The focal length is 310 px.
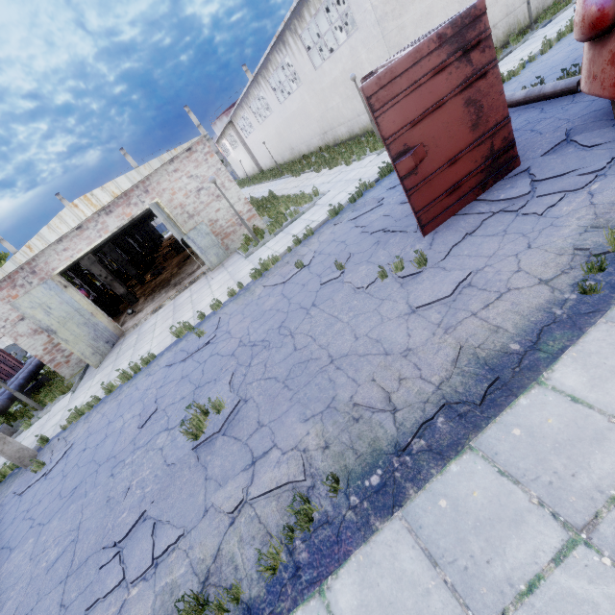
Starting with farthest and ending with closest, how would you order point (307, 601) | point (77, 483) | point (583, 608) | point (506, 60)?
point (506, 60), point (77, 483), point (307, 601), point (583, 608)

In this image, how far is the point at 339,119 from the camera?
71.9ft

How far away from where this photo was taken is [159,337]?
39.1 ft

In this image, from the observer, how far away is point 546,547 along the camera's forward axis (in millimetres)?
2334

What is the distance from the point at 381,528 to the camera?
3.02 metres

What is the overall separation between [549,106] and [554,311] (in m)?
7.91

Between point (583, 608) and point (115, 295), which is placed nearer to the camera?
point (583, 608)

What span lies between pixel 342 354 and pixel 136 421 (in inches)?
227

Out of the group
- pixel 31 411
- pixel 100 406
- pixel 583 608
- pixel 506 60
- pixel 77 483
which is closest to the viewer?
pixel 583 608

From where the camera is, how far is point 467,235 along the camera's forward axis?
5.88 metres

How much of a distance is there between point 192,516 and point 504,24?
25584 mm

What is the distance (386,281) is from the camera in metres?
6.24

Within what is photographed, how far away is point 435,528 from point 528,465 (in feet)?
3.31

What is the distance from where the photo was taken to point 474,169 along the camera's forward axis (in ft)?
20.9

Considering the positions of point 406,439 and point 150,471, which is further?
point 150,471

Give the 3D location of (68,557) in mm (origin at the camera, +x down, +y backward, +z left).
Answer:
(4258, -5230, 4062)

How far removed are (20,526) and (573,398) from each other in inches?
419

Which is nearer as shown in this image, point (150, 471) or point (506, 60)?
point (150, 471)

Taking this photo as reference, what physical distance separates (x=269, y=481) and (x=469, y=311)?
3.66 meters

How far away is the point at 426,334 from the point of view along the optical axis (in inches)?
181

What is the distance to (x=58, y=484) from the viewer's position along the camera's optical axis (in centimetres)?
743

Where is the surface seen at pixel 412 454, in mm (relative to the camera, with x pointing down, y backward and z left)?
(1618, -3395, -1162)

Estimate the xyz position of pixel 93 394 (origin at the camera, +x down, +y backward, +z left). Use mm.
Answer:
(3157, -11164, 7763)
